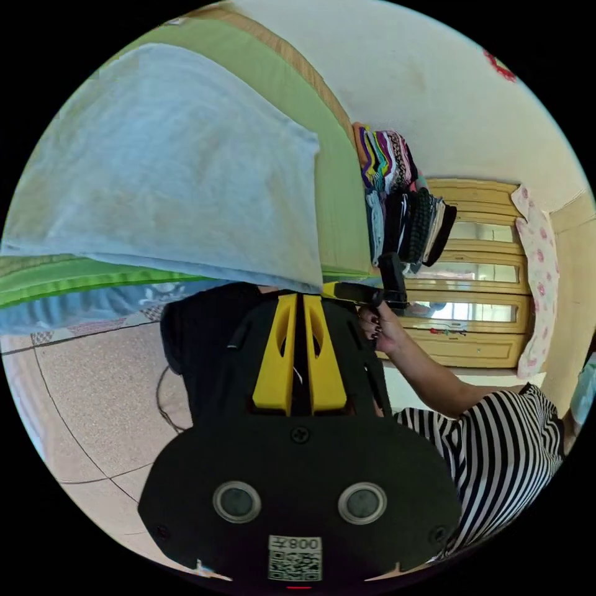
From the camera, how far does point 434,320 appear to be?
137.0cm

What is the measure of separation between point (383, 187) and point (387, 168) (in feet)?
0.412

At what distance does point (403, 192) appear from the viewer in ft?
2.577

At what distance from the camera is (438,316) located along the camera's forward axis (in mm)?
1356

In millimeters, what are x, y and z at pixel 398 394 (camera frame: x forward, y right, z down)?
(1588, 1062, 997)

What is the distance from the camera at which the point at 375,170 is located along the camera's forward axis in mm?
799

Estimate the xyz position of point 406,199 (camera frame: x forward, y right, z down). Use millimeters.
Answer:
(761, 581, -575)

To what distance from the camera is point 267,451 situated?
4.2 cm

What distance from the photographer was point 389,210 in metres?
0.823

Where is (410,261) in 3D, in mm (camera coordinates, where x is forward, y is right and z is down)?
(853, 606, -238)

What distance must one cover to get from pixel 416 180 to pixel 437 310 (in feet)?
3.837

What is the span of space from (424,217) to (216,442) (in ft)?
3.547

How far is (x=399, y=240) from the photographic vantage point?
839 mm

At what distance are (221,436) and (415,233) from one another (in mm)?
1050

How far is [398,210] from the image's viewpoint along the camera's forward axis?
2.628 feet

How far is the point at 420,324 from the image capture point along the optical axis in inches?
57.43

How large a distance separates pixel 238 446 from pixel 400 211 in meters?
1.097

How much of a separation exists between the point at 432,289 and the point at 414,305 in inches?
9.65
